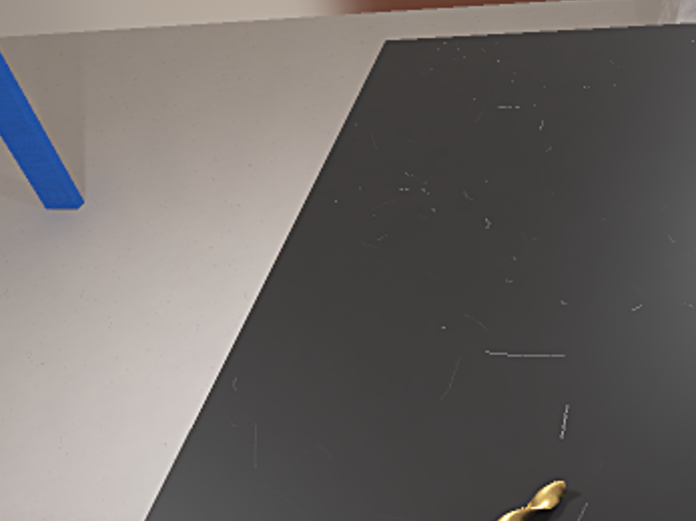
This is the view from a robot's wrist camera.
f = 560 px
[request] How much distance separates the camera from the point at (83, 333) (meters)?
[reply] around 1.891 meters
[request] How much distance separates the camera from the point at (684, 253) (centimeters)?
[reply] around 32.5 centimeters
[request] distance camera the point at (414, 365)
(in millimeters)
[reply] around 289 millimeters
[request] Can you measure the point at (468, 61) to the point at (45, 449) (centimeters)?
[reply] around 145.4 centimeters
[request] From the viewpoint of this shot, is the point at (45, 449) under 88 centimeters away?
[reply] nope
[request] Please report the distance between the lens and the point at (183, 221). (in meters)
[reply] around 2.379 meters
